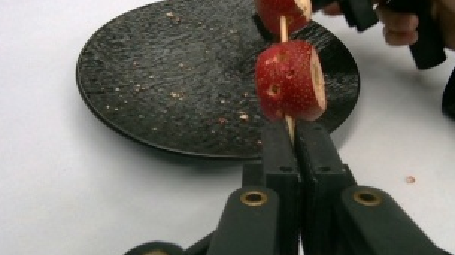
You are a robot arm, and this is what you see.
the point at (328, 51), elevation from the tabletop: 0.7in
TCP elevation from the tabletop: 3.1in
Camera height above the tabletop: 6.4in
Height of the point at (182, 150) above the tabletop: 0.9in
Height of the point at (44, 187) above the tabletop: 0.0in
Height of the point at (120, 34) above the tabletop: 0.8in
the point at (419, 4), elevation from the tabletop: 2.8in
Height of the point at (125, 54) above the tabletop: 0.7in
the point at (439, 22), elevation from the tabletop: 2.3in
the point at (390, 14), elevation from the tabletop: 2.3in
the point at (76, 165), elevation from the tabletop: 0.0in
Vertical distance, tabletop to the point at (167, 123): 0.6in
